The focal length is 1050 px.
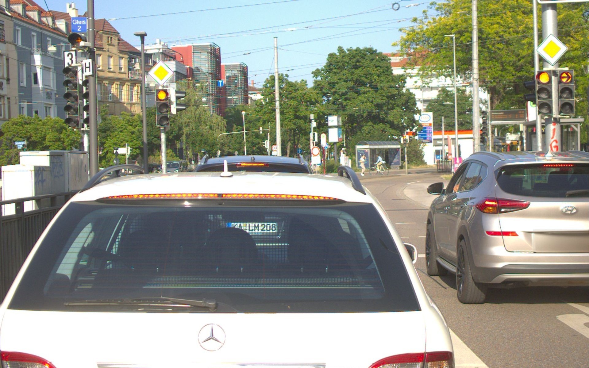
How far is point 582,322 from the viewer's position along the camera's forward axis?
1007 cm

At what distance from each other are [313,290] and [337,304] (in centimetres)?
51

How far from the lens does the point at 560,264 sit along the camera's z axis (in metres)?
10.4

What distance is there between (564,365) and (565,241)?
262cm

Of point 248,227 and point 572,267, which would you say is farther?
point 572,267

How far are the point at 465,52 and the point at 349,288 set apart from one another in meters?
66.0

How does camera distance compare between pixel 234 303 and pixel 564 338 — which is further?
pixel 564 338

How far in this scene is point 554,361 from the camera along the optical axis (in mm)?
8312

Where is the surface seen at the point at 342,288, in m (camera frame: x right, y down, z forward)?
(0.16, 0.35, 3.47)

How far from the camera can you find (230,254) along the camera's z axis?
3840mm

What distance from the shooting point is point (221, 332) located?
3.28 meters

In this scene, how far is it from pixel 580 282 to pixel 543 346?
171 cm

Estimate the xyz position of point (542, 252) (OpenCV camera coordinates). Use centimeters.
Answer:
(248, 72, 1042)

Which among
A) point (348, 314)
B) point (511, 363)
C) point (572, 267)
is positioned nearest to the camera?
point (348, 314)

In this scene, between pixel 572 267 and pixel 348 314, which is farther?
pixel 572 267

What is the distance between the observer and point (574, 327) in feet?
32.4

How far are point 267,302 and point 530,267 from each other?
7.25 metres

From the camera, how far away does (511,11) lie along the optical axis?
225 feet

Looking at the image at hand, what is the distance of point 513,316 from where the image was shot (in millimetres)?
10529

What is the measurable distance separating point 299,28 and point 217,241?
55.2 metres

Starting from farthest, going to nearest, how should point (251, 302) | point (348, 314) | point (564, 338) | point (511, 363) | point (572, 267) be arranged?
point (572, 267)
point (564, 338)
point (511, 363)
point (251, 302)
point (348, 314)

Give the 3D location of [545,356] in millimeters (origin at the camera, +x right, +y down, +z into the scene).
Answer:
(2014, 1395, 8357)

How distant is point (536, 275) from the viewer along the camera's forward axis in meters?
10.4
